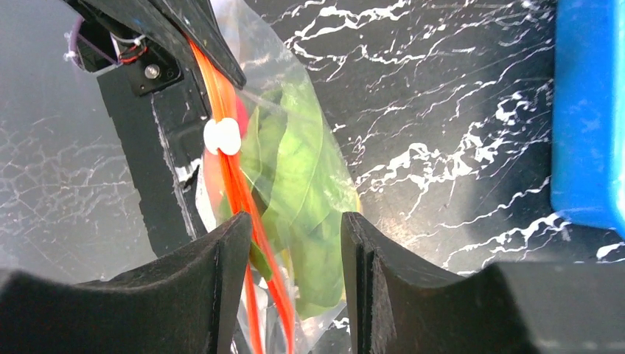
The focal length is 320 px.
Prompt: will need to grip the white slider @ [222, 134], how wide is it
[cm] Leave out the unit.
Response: 1.5

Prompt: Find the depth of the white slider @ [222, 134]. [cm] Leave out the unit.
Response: 13.7

